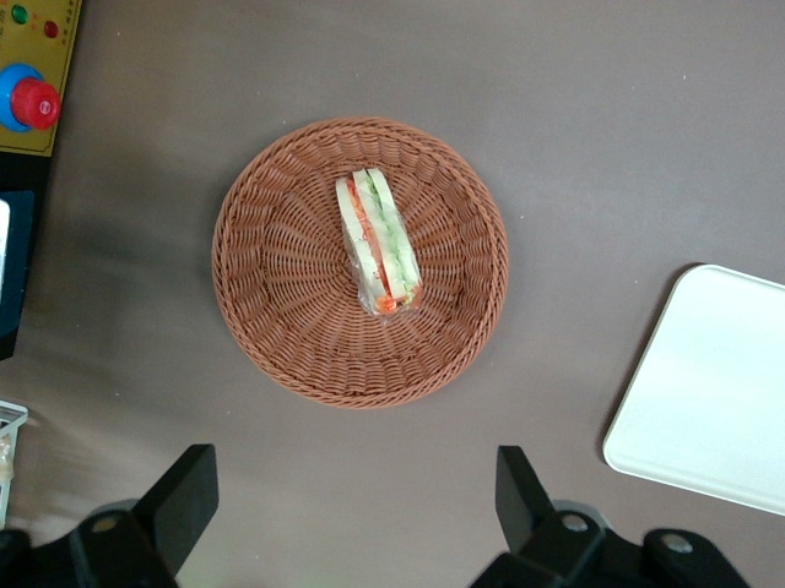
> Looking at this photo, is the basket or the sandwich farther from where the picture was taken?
The basket.
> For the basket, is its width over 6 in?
Yes.
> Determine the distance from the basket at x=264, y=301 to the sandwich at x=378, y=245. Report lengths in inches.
Around 6.6 in.
